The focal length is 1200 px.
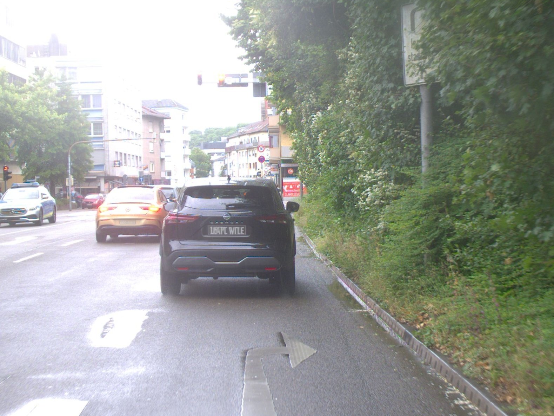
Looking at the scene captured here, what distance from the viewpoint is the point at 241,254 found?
49.8 ft

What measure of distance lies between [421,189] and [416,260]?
30.8 inches

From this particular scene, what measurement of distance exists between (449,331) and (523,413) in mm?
3368

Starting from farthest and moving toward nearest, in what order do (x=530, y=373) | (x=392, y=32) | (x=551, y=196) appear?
(x=392, y=32)
(x=551, y=196)
(x=530, y=373)

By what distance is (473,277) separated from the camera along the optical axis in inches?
478

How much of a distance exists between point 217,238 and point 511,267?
5955 millimetres

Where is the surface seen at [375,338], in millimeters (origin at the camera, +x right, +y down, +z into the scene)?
(979, 1291, 12003)

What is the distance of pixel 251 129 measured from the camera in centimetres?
1526

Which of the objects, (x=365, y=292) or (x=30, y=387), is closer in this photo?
(x=30, y=387)

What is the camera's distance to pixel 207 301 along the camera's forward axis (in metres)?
15.3

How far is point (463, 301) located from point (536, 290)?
1335mm

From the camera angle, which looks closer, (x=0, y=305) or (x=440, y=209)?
(x=440, y=209)

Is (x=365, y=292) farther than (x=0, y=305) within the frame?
Yes

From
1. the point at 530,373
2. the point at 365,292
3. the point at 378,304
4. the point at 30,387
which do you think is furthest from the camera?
the point at 365,292

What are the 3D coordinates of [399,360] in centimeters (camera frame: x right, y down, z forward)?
(107, 132, 1051)

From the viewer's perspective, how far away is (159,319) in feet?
49.8

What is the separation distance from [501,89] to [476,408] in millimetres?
2315

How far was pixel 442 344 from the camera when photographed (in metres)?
10.3

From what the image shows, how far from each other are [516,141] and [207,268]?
21.8 ft

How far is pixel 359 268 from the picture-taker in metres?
18.0

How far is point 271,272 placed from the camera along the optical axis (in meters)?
15.1

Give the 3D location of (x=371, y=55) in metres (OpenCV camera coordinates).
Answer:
(1.08, -1.74, 13.76)

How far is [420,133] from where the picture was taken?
1525cm
